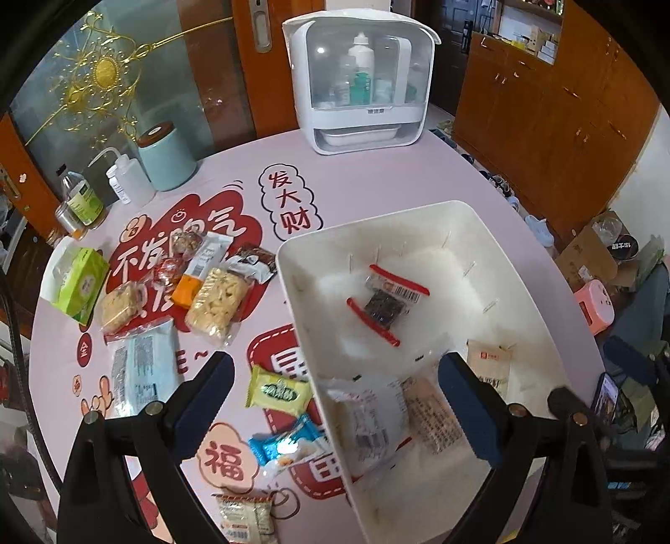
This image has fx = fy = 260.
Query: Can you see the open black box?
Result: No
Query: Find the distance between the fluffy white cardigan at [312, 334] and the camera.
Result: Not in view
